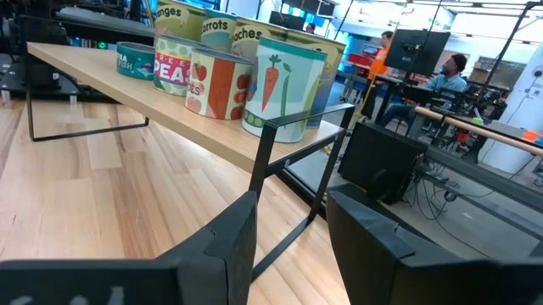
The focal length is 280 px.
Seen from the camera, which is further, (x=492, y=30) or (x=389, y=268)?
(x=492, y=30)

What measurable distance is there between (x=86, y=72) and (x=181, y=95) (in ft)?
0.34

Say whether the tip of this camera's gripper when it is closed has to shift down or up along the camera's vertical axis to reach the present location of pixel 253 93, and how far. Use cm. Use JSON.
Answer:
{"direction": "up", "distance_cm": 7.4}

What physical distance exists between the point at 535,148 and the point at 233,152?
7.333ft

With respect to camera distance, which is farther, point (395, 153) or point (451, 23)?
point (451, 23)

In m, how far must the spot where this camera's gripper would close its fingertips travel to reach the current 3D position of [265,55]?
0.16

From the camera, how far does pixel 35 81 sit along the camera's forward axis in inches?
22.00

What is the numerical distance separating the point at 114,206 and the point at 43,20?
42.8 cm

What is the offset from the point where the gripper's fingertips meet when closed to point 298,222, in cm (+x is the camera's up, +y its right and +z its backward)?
(-8.0, 3.3, -29.0)

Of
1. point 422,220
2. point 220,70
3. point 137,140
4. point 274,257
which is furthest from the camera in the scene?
point 422,220

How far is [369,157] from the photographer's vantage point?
2687 mm

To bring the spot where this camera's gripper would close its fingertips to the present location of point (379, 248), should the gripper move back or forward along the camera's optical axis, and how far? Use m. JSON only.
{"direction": "back", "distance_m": 0.044}

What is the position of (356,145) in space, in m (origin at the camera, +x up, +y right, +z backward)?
(0.099, 0.895, -2.758)

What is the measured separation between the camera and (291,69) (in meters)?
0.23

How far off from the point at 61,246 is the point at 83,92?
496 mm

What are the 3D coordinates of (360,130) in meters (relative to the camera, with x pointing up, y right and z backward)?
(0.241, 0.917, -2.720)

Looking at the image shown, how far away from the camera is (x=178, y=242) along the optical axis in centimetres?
30.5

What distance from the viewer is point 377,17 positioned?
3189 mm

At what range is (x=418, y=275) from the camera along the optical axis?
2.03 inches

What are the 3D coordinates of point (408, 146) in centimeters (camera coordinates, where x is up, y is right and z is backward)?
(7.4, 127.4, -246.8)

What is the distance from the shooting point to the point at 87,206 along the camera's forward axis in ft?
1.05

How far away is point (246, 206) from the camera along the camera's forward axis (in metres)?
0.09

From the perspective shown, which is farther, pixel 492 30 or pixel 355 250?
pixel 492 30

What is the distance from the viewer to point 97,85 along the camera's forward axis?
283 mm

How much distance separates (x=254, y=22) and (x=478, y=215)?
349.2cm

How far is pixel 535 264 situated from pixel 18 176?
45.7 cm

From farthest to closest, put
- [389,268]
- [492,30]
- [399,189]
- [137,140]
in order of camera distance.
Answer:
[492,30]
[399,189]
[137,140]
[389,268]
